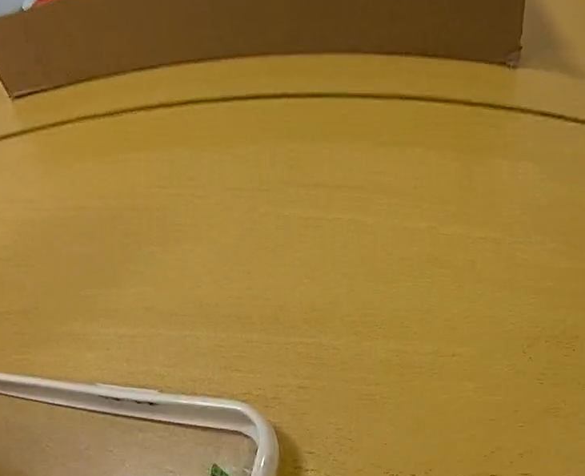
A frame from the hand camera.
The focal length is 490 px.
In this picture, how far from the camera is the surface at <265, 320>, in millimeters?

174 mm

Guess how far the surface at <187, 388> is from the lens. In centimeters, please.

16 cm

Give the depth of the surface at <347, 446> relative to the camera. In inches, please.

5 in

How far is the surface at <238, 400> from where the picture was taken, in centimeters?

14 cm

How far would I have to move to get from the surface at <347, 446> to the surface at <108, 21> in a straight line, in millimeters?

361 mm

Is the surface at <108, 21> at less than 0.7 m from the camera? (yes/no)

Yes

